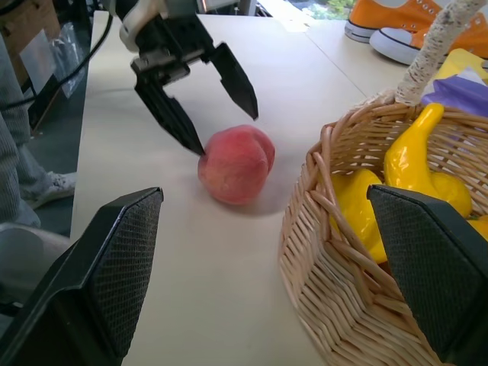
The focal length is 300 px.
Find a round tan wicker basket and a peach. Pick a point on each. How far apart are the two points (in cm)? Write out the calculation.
Round tan wicker basket: at (351, 308), depth ≈ 14.9 cm
Peach: at (236, 163), depth ≈ 24.1 cm
Gap in the image plane ≈ 9.7 cm
Depth gap = 24.1 − 14.9 = 9.2 cm
Total distance = √(gap in the image plane² + depth gap²) = √(9.7² + 9.2²) = 13.4 cm
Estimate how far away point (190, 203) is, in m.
0.266
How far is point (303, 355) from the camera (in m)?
0.192
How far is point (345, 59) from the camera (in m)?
0.553
